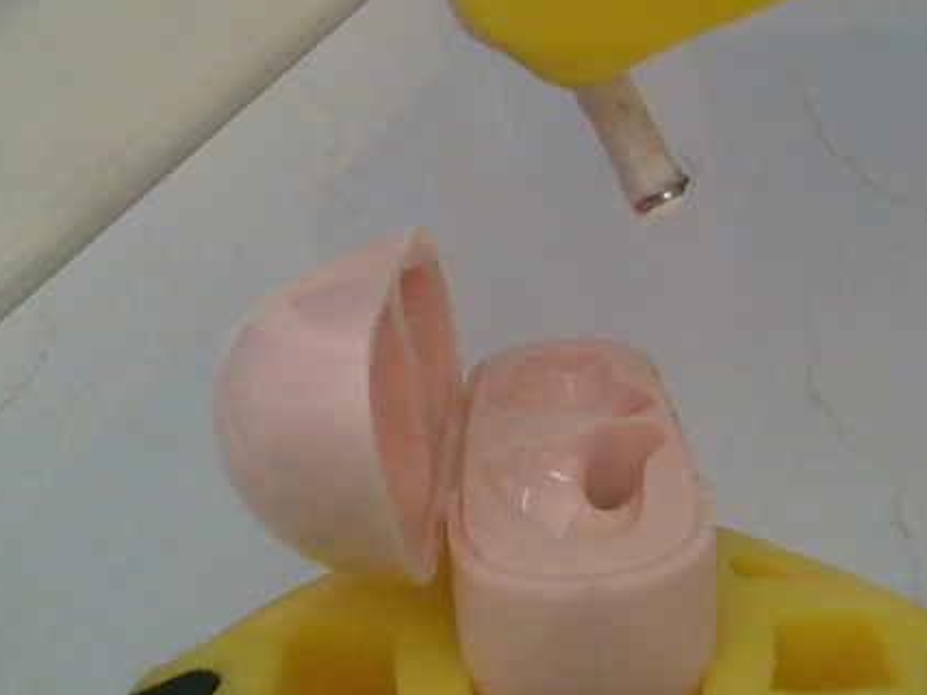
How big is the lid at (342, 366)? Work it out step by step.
True size ~ 2.6 cm
Endpoints: (322, 564), (354, 250)
Apparent size = sqrt((354 - 322)**2 + (564 - 250)**2) = 316 px
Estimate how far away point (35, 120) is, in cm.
51.5
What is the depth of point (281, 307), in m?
0.067
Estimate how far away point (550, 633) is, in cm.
5.7
